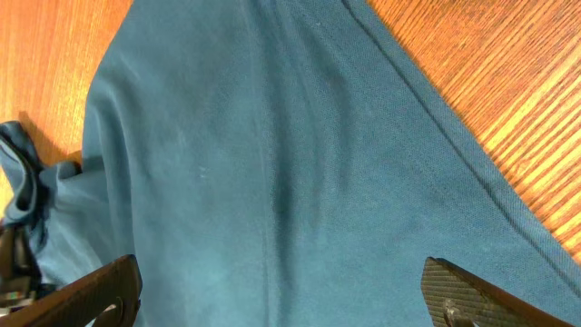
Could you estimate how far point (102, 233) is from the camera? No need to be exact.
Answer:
Around 0.34 m.
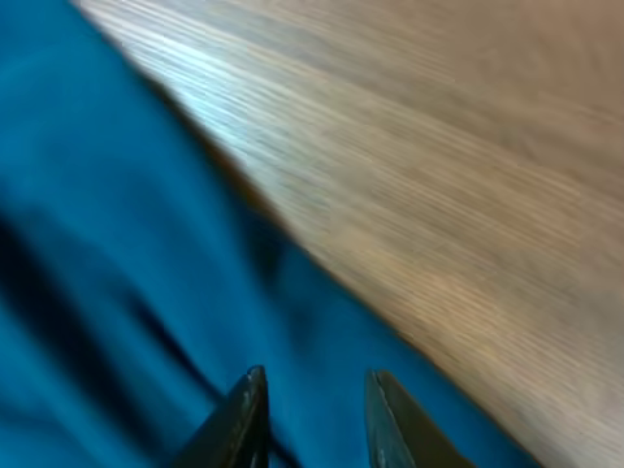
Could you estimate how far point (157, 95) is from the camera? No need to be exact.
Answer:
Around 0.20 m.
